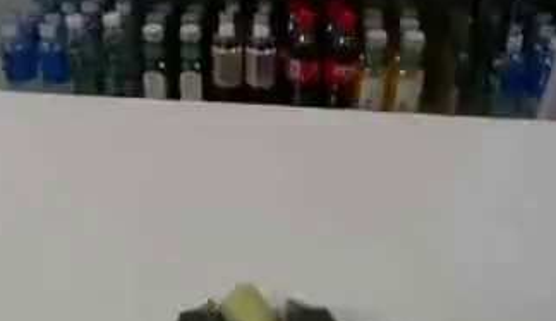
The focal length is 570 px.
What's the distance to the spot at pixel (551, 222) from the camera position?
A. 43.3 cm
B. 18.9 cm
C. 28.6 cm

C

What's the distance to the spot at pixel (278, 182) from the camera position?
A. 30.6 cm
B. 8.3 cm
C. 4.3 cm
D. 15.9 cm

A

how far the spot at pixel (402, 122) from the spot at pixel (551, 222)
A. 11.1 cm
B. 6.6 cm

A

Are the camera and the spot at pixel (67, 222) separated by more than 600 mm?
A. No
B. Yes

A

